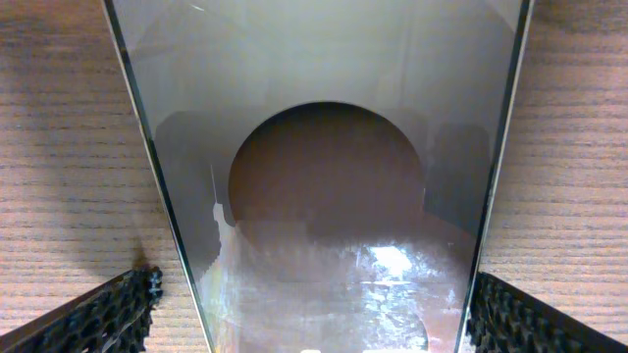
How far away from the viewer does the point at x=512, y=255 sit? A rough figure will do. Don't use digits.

Ten centimetres

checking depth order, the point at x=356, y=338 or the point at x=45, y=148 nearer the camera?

The point at x=45, y=148

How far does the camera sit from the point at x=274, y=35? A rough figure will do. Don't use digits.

Seven centimetres

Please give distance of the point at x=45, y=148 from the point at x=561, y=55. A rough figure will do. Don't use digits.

Twelve centimetres

